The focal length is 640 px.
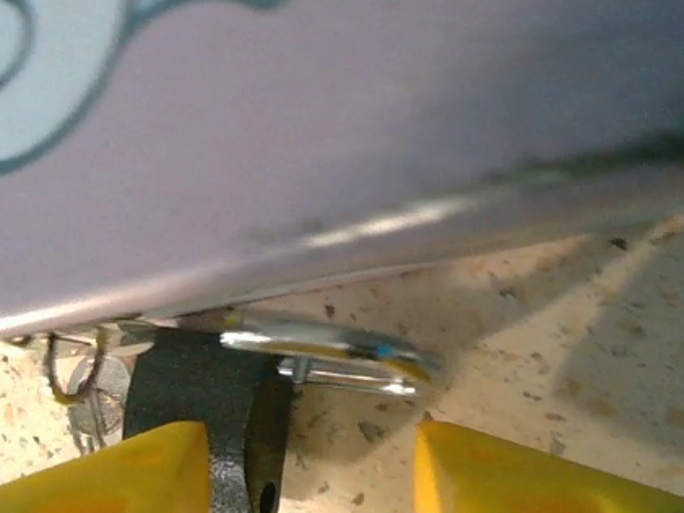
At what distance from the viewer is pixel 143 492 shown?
0.07 metres

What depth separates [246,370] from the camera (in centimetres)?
10.2

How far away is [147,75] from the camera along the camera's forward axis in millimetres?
36

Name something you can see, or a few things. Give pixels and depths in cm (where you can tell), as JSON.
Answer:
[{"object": "table", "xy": [592, 392], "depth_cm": 9.5}, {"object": "padlock", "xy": [205, 416]}, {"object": "tin", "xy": [429, 67]}]

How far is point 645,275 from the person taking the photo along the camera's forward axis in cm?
9.2

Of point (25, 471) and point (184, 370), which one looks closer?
point (184, 370)

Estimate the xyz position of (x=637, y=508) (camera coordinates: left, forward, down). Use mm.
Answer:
(-31, 69, 26)

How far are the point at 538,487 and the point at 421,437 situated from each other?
0.75 inches

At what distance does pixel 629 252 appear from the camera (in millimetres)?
93

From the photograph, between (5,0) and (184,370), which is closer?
(5,0)

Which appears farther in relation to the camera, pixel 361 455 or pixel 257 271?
pixel 361 455

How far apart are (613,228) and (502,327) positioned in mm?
22

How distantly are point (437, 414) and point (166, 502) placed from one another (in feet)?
0.16

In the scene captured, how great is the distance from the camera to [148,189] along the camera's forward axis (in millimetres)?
35

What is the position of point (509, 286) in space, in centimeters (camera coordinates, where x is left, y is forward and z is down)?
(-2.6, 10.0, 0.4)

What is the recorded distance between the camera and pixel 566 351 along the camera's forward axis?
0.317 ft

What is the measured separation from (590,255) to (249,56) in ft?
0.25

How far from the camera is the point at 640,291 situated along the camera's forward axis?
92 mm
